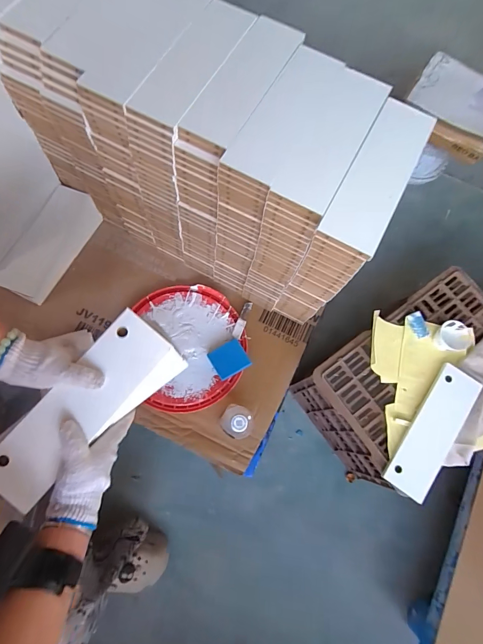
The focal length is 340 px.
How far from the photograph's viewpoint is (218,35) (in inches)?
23.25

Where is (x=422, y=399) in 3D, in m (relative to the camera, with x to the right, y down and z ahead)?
(0.369, 0.158, 0.698)

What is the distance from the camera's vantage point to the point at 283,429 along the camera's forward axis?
2.976 feet

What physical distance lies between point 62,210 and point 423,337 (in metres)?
0.850

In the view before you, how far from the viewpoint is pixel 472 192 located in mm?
1168

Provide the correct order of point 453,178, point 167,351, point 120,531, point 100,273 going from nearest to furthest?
point 167,351 < point 120,531 < point 100,273 < point 453,178

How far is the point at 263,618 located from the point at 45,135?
1.098 metres

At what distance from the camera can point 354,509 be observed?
2.812 feet

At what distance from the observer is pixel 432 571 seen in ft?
2.660

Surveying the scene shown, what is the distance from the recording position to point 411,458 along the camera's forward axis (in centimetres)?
65.9

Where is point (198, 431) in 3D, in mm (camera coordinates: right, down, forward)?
(-95, 240, 753)

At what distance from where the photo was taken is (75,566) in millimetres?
377

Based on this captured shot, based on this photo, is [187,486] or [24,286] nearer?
[24,286]

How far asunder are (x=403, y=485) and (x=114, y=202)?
0.831 meters

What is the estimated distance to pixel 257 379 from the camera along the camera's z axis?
31.09 inches

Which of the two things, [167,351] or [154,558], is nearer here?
[167,351]

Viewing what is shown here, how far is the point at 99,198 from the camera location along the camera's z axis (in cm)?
78.5

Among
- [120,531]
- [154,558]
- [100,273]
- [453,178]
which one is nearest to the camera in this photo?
[120,531]

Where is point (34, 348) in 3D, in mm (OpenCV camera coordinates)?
(-261, 34, 431)

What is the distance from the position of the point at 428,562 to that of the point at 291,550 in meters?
0.329

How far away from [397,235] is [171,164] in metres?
0.860

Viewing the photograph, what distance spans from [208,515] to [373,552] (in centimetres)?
40.7
